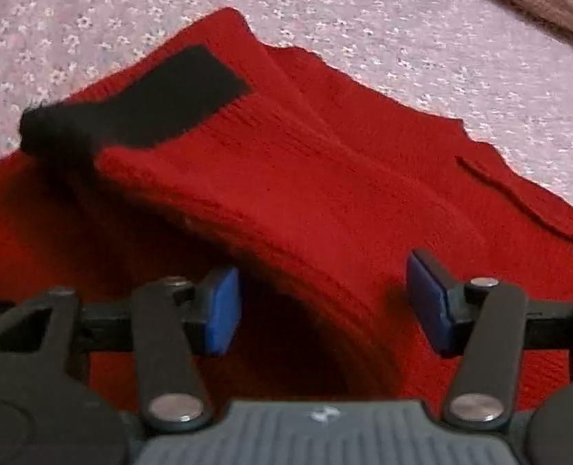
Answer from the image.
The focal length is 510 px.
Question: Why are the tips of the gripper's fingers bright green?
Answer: They aren't green; they're blue.

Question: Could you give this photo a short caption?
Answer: Gripper over a red garment on floral fabric

Question: What's the range from the camera to the point at 264,231?
Answer: 13.6 cm

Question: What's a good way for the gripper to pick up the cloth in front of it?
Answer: Pinch a raised fold gently between both fingers and lift slowly so it doesn't snag or slip.

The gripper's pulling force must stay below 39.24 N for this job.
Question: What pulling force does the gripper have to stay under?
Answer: 39.24 N

Question: What's the distance to the point at 518,45 from the camera position?
Answer: 47.1 cm

Question: Find the depth of the cuff near 154,105.
Answer: 20.7 cm

